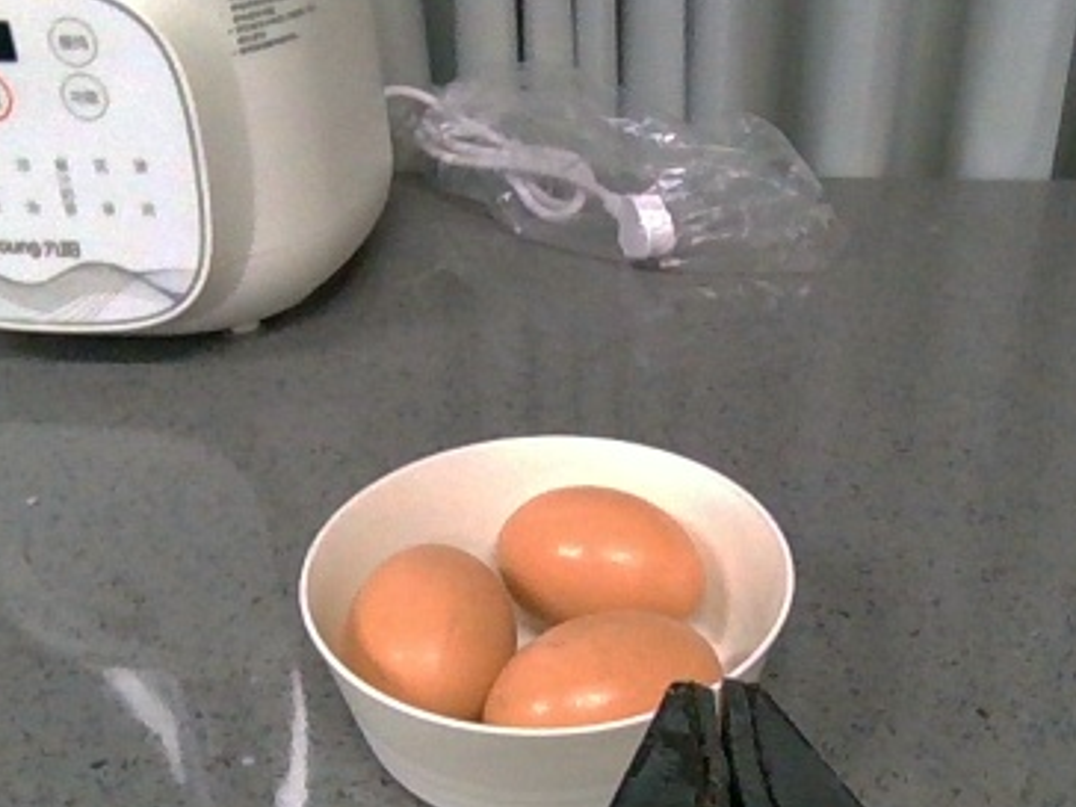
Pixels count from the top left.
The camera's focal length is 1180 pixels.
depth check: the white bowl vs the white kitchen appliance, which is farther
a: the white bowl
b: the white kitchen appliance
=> b
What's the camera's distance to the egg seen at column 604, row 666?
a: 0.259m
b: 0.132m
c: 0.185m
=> a
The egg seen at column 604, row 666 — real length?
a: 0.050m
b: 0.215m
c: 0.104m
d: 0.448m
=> a
